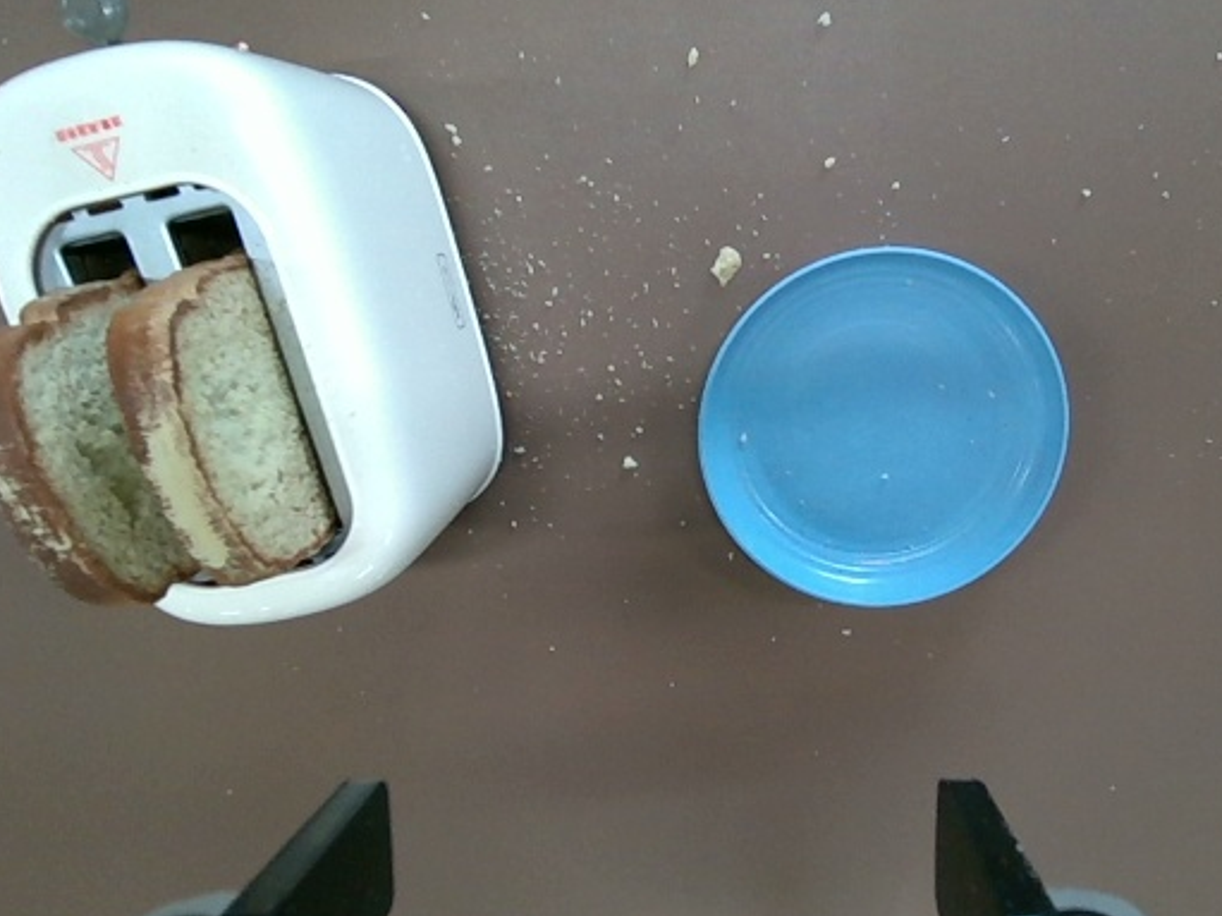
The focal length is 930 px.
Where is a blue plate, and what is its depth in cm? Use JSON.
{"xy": [886, 402], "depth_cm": 51.0}
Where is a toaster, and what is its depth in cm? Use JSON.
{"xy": [156, 159], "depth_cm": 32.4}
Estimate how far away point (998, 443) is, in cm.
51.3
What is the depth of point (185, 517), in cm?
28.8
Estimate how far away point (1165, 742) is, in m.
0.573
